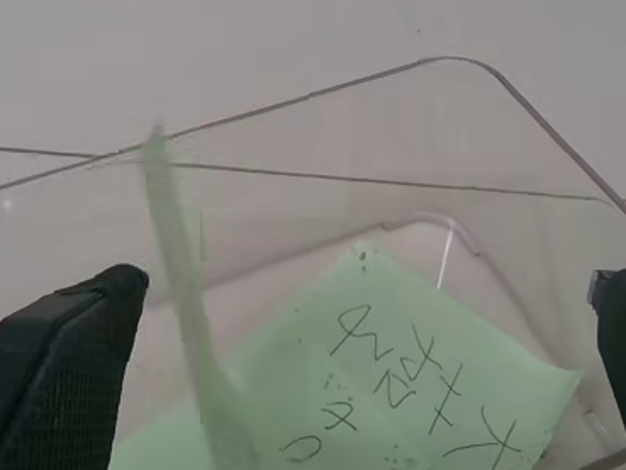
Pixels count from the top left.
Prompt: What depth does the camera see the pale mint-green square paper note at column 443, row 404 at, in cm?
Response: 15.9

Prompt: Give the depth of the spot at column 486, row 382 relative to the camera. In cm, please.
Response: 16.4

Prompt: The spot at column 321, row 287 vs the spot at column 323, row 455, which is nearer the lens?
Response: spot at column 323, row 455

